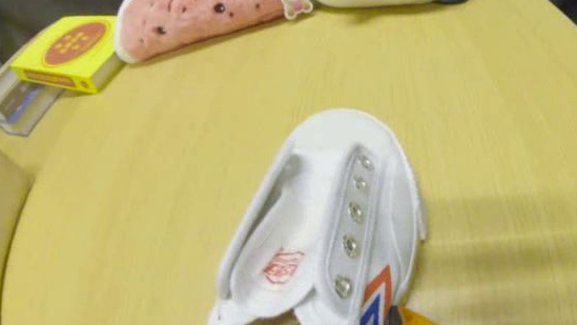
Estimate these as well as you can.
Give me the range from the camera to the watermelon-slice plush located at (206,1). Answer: I'd say 37.2 cm.
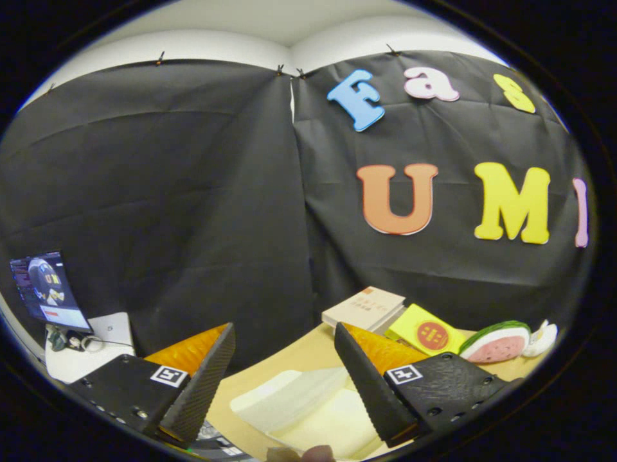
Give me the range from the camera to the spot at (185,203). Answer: I'd say 69.1 cm.
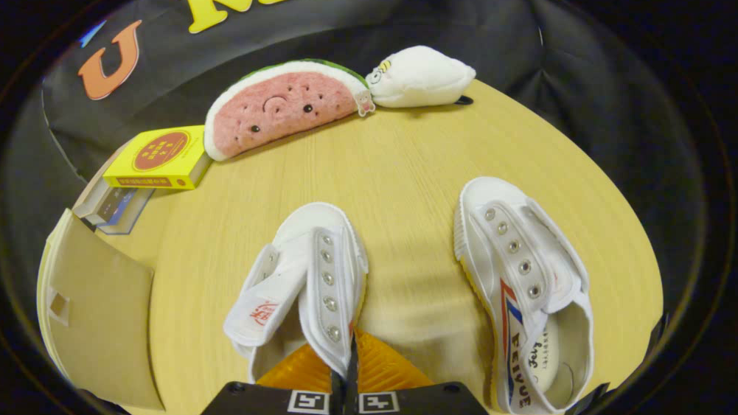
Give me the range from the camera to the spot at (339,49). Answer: I'd say 45.9 cm.
